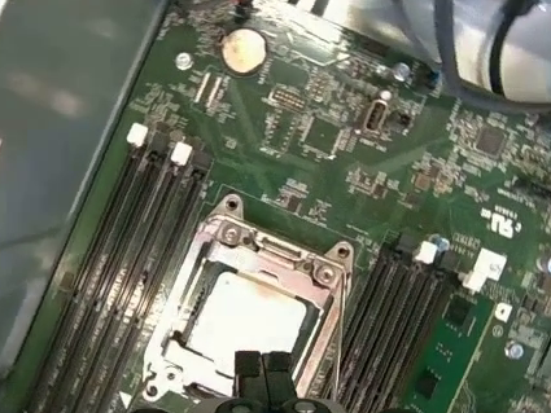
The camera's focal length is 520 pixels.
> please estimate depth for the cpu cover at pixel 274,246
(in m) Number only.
0.233
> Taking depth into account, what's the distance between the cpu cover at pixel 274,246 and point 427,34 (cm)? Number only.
12.9
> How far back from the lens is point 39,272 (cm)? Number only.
21.6
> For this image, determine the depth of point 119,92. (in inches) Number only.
8.7
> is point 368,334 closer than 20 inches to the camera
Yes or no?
Yes
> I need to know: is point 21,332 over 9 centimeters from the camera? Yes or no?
Yes
